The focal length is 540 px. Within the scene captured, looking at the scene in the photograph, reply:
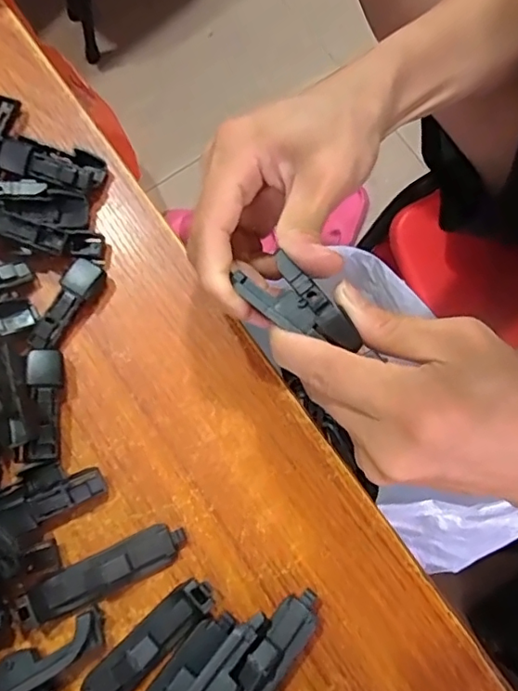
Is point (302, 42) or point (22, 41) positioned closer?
point (22, 41)

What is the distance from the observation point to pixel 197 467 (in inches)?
10.19

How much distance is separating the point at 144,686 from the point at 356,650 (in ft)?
0.32

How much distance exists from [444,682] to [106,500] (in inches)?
6.84

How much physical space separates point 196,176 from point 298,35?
378mm

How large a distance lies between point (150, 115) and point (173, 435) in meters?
0.85

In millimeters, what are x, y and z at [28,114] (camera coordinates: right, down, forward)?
(-127, -127, 296)

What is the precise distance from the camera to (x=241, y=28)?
1014 mm

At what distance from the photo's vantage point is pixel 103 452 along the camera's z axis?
26.1 cm

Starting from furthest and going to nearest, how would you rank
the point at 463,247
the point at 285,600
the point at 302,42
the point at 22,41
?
the point at 302,42
the point at 463,247
the point at 22,41
the point at 285,600

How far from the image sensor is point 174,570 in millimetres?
250

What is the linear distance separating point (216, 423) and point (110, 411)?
0.175 feet

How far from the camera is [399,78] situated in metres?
0.25

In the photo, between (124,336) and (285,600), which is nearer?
(285,600)

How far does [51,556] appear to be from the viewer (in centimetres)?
25.0

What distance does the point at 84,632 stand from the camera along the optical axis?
0.761 ft

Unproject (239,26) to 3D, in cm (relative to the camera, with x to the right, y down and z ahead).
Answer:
(-3.6, -59.9, 101.2)

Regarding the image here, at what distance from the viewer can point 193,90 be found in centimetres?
99.4

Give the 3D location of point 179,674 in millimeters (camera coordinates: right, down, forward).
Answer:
(-34, 141, 230)

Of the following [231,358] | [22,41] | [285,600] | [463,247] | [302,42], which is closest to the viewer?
[285,600]

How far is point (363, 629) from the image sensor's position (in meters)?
0.25

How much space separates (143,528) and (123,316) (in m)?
0.10

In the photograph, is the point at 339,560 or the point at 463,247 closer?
the point at 339,560
